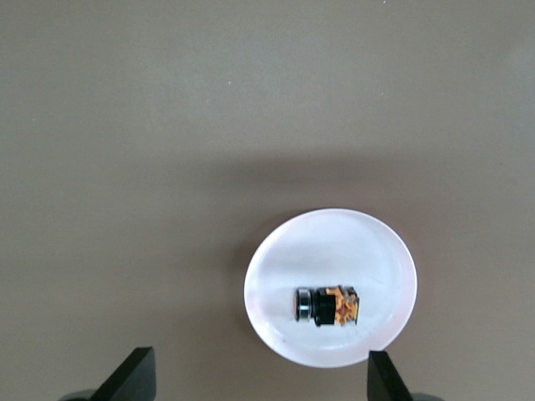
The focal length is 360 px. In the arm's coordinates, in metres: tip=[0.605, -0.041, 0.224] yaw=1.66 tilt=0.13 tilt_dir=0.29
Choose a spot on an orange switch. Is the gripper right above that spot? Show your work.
Orange switch: at (328, 305)
Spot straight below the gripper: (270, 235)
Offset right in the picture ≈ 0.059 m
Offset up in the picture ≈ -0.076 m
Picture right, in the arm's axes = (cos(yaw), sin(yaw)) = (cos(1.66), sin(1.66)) = (-0.089, 0.996)
Picture up, in the arm's axes = (-sin(yaw), cos(yaw)) = (-0.996, -0.089)
Move = offset right * picture right + offset up * picture up = 0.059 * (-0.089, 0.996) + (-0.076) * (-0.996, -0.089) = (0.070, 0.066) m
Goal = tip + move = (0.605, -0.041) + (0.070, 0.066) = (0.675, 0.025) m
Distance to move = sqrt(0.070^2 + 0.066^2) = 0.096 m
Lined up (within 0.02 m)? 0.096 >= 0.02, so no
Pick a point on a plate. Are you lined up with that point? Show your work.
Plate: at (333, 244)
Spot straight below the gripper: (270, 235)
Offset right in the picture ≈ 0.068 m
Offset up in the picture ≈ -0.017 m
Picture right, in the arm's axes = (cos(yaw), sin(yaw)) = (cos(1.66), sin(1.66)) = (-0.089, 0.996)
Picture up, in the arm's axes = (-sin(yaw), cos(yaw)) = (-0.996, -0.089)
Move = offset right * picture right + offset up * picture up = 0.068 * (-0.089, 0.996) + (-0.017) * (-0.996, -0.089) = (0.011, 0.069) m
Goal = tip + move = (0.605, -0.041) + (0.011, 0.069) = (0.616, 0.028) m
Distance to move = sqrt(0.011^2 + 0.069^2) = 0.070 m
Lined up (within 0.02 m)? 0.070 >= 0.02, so no
